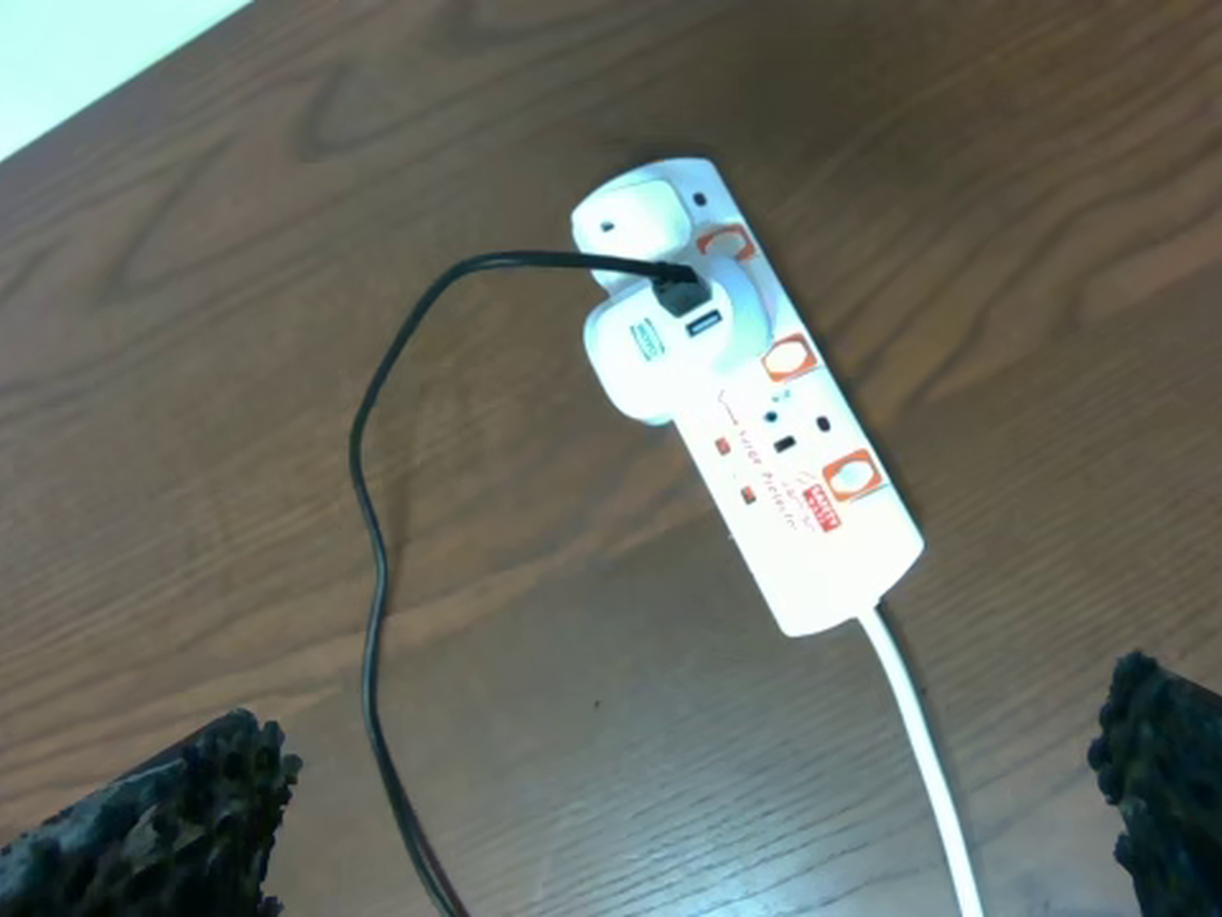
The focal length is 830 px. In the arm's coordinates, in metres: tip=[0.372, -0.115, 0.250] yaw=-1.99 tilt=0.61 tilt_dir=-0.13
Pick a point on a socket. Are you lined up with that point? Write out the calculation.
Socket: at (754, 408)
Spot straight below the gripper: (781, 632)
Offset right in the picture ≈ -0.008 m
Offset up in the picture ≈ 0.089 m
Picture right, in the arm's axes = (cos(yaw), sin(yaw)) = (cos(-1.99), sin(-1.99)) = (-0.407, -0.913)
Picture up, in the arm's axes = (-sin(yaw), cos(yaw)) = (0.913, -0.407)
Move = offset right × picture right + offset up × picture up = -0.008 × (-0.407, -0.913) + 0.089 × (0.913, -0.407) = (0.085, -0.029) m
Goal = tip + move = (0.372, -0.115) + (0.085, -0.029) = (0.457, -0.144) m
Distance to move = √(0.085² + (-0.029)²) = 0.090 m
Lined up (within 0.02 m)? 0.090 ≥ 0.02, so no
